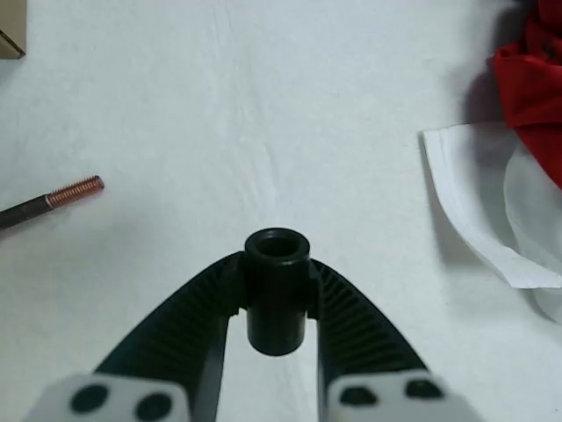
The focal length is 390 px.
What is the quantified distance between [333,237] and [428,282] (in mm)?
65

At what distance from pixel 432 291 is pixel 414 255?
24 mm

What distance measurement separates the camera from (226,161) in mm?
239

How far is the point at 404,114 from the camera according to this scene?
25.2 cm

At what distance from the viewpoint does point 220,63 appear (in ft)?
0.805

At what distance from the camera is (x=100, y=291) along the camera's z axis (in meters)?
0.225

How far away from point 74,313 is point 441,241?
0.720 feet

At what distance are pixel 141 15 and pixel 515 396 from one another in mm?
327

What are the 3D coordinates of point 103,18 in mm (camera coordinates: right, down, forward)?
(-113, -118, 242)

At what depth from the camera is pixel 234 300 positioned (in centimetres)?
11.9

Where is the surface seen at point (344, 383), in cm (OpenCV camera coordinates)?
(1.1, 3.4, 7.8)

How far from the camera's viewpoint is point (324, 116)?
0.248m

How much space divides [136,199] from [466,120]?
0.211 metres

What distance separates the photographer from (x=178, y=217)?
233 mm

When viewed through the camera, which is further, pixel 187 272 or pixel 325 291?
pixel 187 272

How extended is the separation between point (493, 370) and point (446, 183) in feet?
0.385

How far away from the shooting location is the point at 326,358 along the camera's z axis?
0.088 m

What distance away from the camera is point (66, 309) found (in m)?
0.222

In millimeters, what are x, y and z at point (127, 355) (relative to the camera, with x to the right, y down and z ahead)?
(-35, 31, 87)

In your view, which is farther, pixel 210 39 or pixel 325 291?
pixel 210 39
